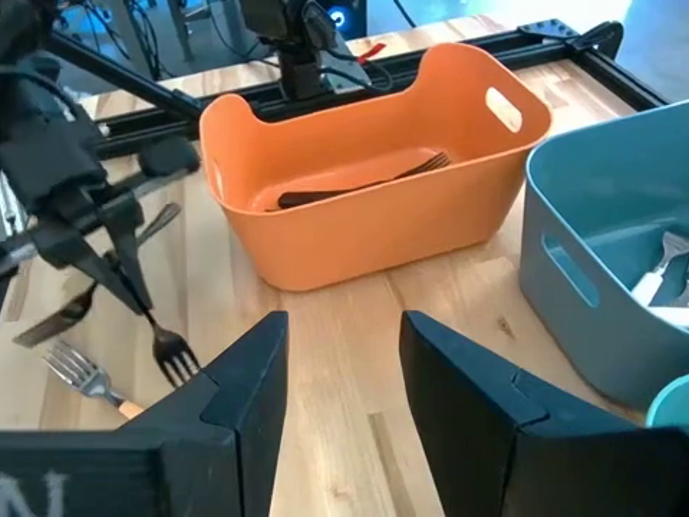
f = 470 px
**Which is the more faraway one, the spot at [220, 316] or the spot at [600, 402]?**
spot at [220, 316]

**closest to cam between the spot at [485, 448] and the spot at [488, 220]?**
spot at [485, 448]

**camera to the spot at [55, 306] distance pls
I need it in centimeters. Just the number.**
43.3

